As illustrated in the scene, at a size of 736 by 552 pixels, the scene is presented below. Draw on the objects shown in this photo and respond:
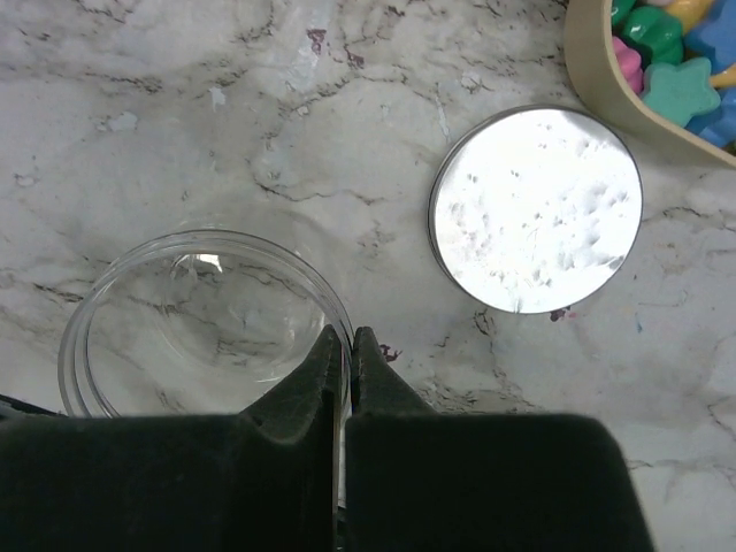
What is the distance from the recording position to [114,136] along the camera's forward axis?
0.616ft

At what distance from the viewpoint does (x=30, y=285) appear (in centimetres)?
21.0

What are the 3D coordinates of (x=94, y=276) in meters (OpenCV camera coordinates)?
(-0.128, -0.001, 0.206)

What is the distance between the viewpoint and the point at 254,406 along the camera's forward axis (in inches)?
3.33

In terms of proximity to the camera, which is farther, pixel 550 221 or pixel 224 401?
pixel 224 401

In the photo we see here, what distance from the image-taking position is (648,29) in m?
0.147

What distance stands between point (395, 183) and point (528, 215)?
5.5cm

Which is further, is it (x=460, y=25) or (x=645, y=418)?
(x=645, y=418)

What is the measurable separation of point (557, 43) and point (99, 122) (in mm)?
187

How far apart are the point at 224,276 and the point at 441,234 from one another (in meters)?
0.098

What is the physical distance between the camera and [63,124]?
187mm

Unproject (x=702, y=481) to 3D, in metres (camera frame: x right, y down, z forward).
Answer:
(0.165, 0.101, 0.223)

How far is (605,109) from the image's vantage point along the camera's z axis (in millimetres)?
156

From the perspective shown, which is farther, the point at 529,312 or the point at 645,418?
the point at 645,418

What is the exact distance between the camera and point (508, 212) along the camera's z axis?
0.179m

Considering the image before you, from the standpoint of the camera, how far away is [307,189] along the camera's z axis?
190 mm

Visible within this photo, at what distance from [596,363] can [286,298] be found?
0.146m

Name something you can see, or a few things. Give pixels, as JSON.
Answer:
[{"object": "clear empty jar", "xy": [196, 311]}]
